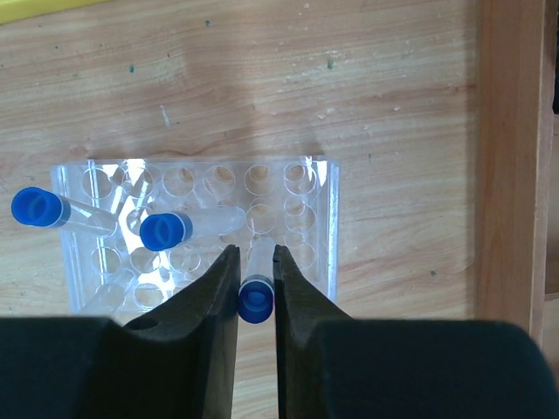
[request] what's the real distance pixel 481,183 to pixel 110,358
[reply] Approximately 219 mm.
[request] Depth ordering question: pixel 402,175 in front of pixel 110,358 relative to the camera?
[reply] No.
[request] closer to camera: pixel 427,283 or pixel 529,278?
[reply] Pixel 529,278.
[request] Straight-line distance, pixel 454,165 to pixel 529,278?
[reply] Approximately 70 mm.
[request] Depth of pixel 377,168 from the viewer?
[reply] Approximately 211 mm.
